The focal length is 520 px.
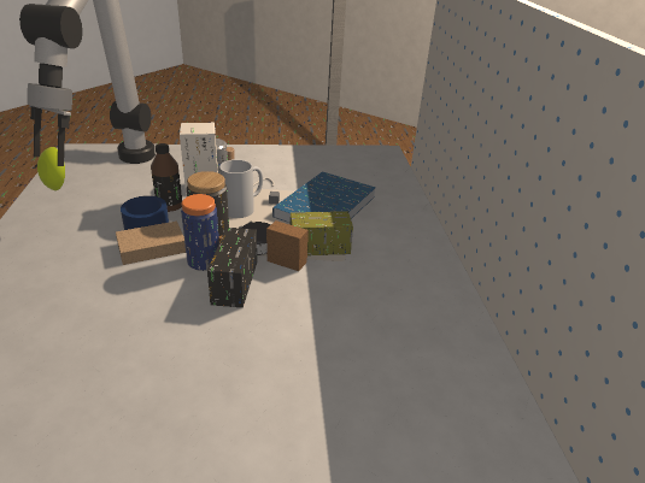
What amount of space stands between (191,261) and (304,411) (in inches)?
15.99

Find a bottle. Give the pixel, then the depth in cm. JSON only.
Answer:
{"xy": [166, 177], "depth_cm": 117.4}

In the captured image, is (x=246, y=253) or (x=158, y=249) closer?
(x=246, y=253)

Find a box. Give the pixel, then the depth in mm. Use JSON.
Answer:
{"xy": [233, 267], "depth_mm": 919}

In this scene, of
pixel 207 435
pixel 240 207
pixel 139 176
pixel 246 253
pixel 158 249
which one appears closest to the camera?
pixel 207 435

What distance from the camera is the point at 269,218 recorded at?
3.993ft

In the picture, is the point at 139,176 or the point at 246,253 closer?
the point at 246,253

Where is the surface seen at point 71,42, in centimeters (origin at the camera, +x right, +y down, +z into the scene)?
(-48.0, -38.0, 100.1)

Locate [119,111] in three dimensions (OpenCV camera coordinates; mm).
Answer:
(-528, -338, 1360)

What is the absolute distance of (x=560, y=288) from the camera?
0.828 metres

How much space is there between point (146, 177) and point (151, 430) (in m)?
0.795

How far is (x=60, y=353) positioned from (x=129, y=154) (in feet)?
2.320

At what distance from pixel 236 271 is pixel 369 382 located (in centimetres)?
29.4

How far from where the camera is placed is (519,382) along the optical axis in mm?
836

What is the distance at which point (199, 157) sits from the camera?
113.5 centimetres

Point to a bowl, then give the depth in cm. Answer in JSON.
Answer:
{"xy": [51, 169], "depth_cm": 104.6}

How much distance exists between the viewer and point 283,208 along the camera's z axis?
120.4 cm

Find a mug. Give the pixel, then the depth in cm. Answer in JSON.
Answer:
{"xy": [240, 187], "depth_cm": 116.9}

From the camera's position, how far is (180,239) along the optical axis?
3.522ft

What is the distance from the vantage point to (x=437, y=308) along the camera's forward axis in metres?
0.977

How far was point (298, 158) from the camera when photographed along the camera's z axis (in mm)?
1502
